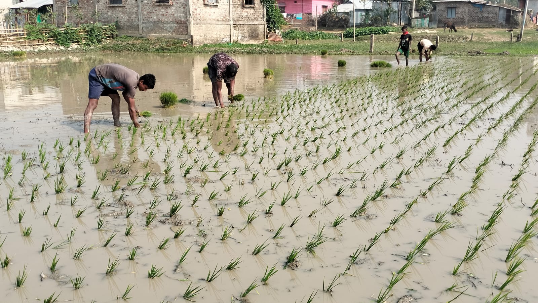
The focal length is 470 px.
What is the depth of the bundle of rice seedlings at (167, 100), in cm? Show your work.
Endpoints: (159, 99), (178, 99)
Actual size ≈ 33.7 cm
Size in pixels = 178 - 159 = 19 px
Depth = focal length × actual size / size in pixels = 470 × 33.7 / 19 = 833.6 cm
